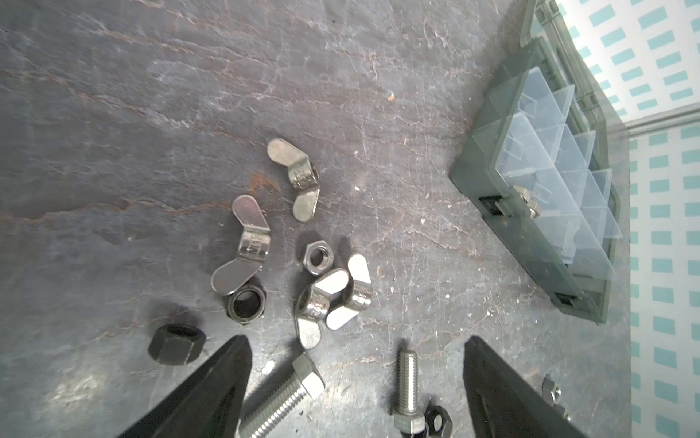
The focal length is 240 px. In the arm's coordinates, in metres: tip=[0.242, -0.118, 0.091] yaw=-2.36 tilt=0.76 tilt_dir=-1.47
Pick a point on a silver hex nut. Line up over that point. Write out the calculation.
Silver hex nut: at (318, 258)
Spot straight below the gripper: (288, 303)
Offset right in the image ≈ 0.020 m
Offset up in the image ≈ 0.028 m
Image right, in the arm's axes = (cos(yaw), sin(yaw)) = (cos(-2.36), sin(-2.36)) = (-0.710, -0.704)
Image up, in the arm's axes = (-sin(yaw), cos(yaw)) = (0.704, -0.710)
Move = offset right * image right + offset up * image up = 0.020 * (-0.710, -0.704) + 0.028 * (0.704, -0.710) = (0.006, -0.034) m
Goal = tip + move = (0.242, -0.118) + (0.006, -0.034) = (0.248, -0.152) m
Length of the move = sqrt(0.006^2 + (-0.034)^2) = 0.035 m
Already lined up (within 0.02 m)? 0.035 >= 0.02, so no
